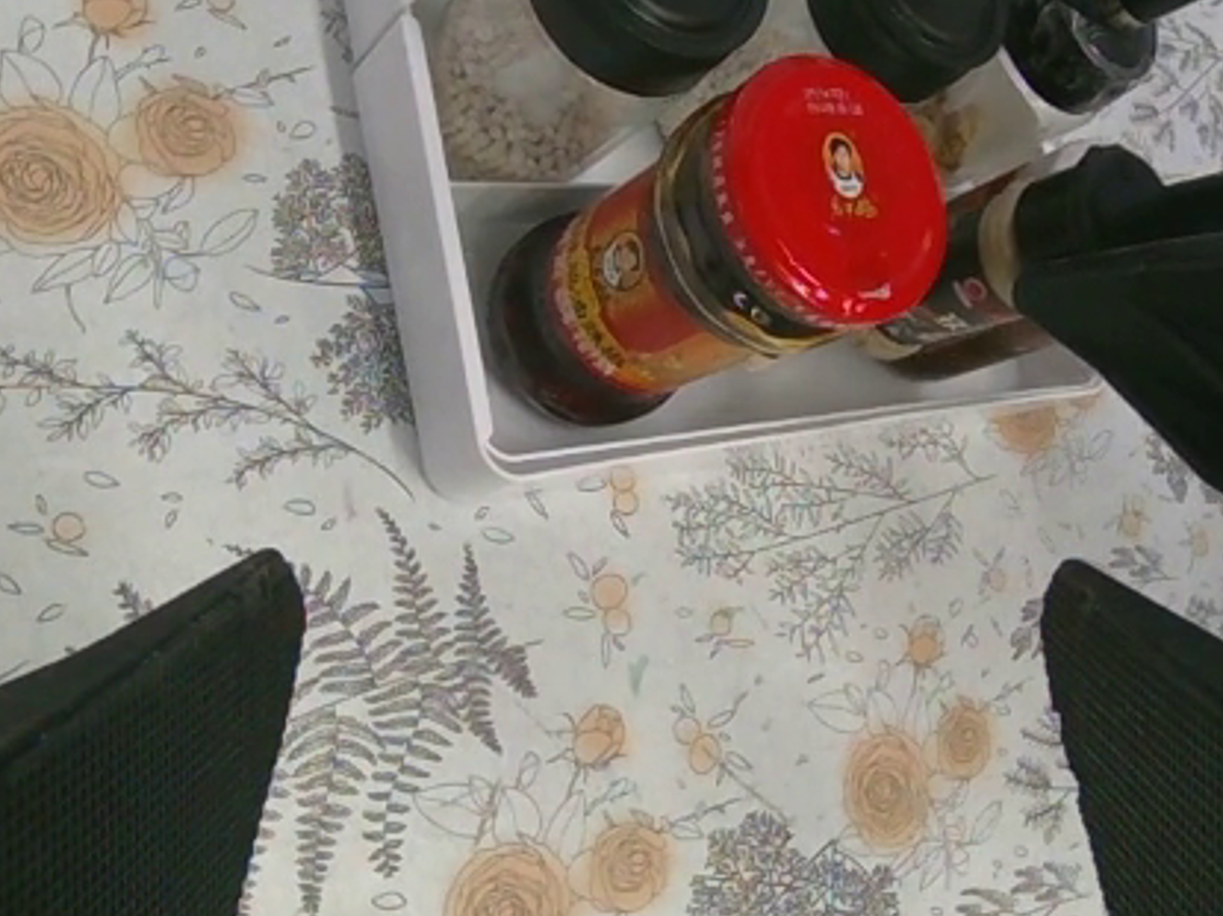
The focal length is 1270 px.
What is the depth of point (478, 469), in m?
0.345
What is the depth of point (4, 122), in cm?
32.7
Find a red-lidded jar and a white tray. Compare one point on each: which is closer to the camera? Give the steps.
Red-lidded jar: pixel (761, 245), depth ~ 27.9 cm
White tray: pixel (431, 210), depth ~ 34.7 cm
Depths: 27.9 < 34.7
Closer to the camera: red-lidded jar
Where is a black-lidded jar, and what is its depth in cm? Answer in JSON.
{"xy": [611, 1], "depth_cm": 30.5}
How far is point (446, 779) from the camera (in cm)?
35.5
